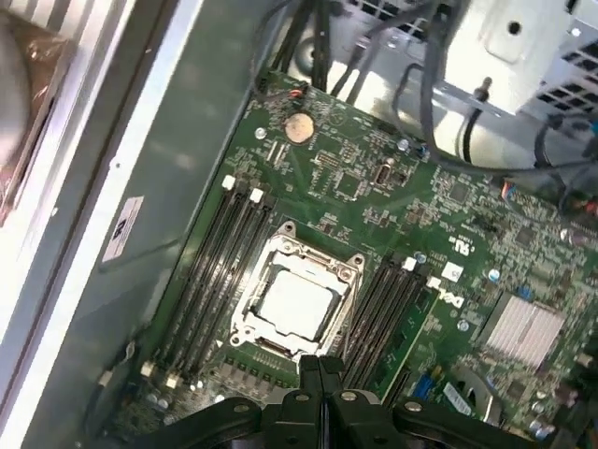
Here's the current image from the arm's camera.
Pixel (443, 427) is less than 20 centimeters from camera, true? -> Yes.
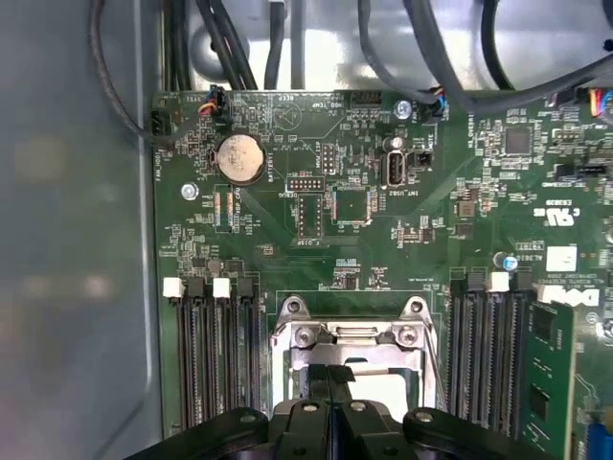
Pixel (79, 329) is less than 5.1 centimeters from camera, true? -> No.
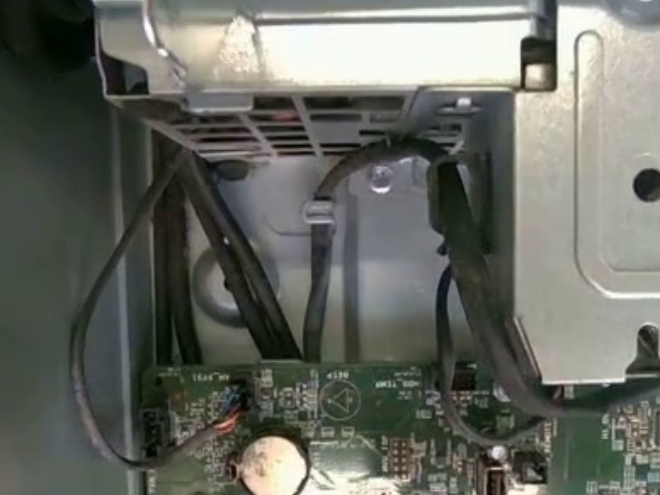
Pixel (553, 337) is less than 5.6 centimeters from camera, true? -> No.
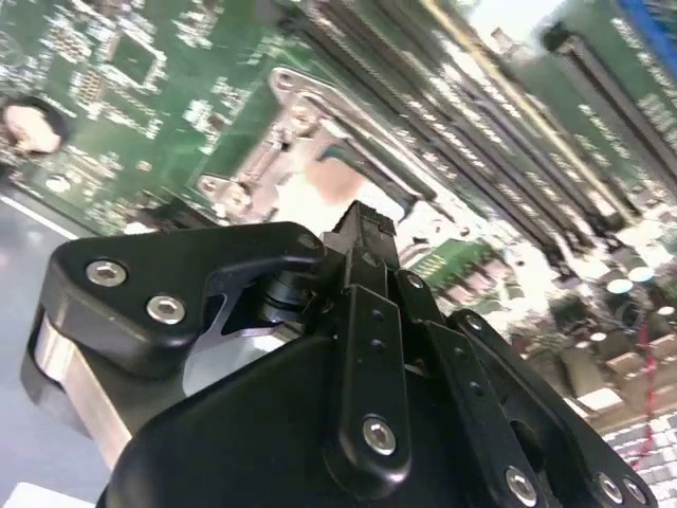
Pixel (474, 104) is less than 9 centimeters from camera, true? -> No.
